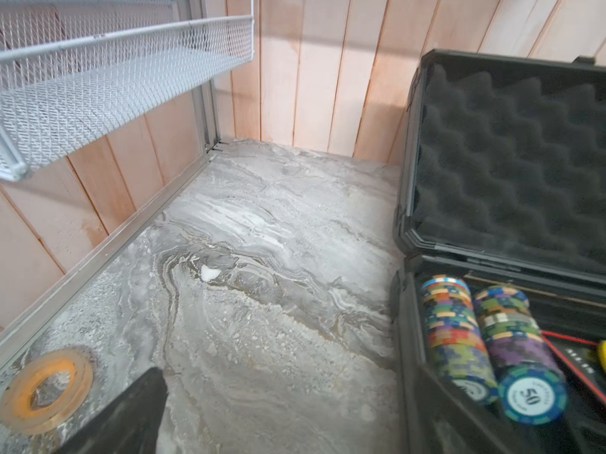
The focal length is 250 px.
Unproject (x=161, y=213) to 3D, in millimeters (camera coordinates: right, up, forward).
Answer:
(-179, 16, 313)

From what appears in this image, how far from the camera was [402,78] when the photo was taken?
397 mm

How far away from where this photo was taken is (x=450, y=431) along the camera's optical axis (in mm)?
79

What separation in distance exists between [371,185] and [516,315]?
24.3cm

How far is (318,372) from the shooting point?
19.6cm

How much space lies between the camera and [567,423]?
0.166m

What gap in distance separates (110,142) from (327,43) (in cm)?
32.2

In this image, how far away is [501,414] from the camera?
0.539 ft

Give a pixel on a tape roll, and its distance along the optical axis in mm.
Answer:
(14, 397), 164 mm

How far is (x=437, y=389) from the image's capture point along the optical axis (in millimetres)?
83

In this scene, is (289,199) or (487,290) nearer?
(487,290)

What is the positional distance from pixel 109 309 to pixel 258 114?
365mm

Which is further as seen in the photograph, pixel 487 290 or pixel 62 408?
pixel 487 290

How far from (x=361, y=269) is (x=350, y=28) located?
0.322 m

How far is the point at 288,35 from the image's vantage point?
388mm

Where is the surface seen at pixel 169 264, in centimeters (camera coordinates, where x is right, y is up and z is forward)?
(-13.9, -3.7, 25.7)

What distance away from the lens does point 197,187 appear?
14.05 inches

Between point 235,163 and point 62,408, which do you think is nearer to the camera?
point 62,408
